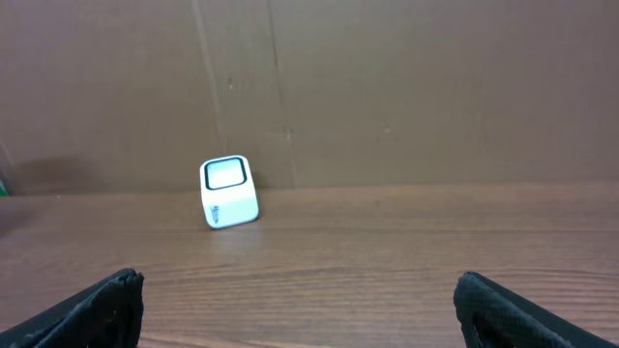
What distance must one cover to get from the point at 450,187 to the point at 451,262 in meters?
0.230

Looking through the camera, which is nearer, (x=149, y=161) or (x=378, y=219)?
(x=378, y=219)

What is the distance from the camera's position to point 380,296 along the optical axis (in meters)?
0.356

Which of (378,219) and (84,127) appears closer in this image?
(378,219)

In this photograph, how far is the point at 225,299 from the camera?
379 millimetres

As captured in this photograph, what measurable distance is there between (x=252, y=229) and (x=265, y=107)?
9.50 inches

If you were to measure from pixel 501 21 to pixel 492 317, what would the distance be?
1.847 ft

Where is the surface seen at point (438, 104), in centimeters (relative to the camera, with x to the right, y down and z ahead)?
(23.5, -12.0, 55.6)

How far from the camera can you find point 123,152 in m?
0.723

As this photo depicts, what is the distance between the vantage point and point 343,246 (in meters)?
0.450

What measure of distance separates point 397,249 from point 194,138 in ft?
1.554

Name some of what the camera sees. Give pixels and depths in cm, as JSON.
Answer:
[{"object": "cardboard wall", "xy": [406, 88], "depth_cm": 55.5}]

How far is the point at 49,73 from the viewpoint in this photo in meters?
0.684

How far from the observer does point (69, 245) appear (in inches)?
21.40

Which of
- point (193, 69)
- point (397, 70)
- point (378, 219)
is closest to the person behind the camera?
point (378, 219)

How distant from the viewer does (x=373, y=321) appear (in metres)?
0.324

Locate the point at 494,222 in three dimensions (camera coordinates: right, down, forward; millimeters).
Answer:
(279, 75, 462)

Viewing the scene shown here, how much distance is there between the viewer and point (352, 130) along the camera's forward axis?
0.601m
